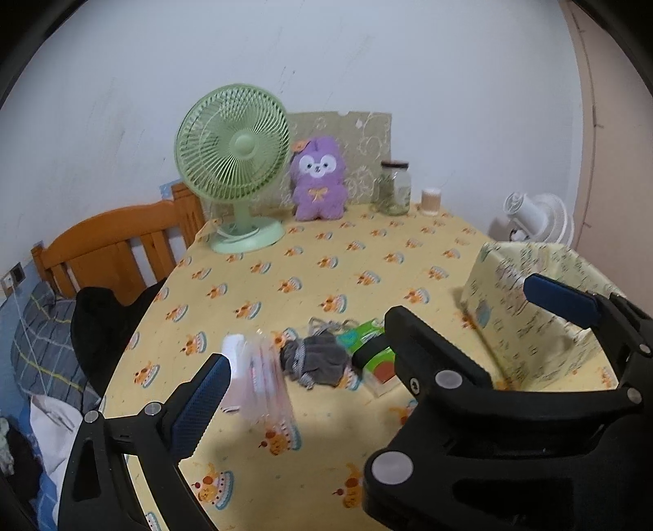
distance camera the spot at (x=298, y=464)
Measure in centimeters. 16.2
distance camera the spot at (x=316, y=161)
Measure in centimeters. 56.1
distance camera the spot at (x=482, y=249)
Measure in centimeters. 24.8
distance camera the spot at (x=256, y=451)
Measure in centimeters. 17.0
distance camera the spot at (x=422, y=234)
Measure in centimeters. 51.5
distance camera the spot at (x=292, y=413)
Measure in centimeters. 20.3
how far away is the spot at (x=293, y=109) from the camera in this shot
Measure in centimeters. 53.6
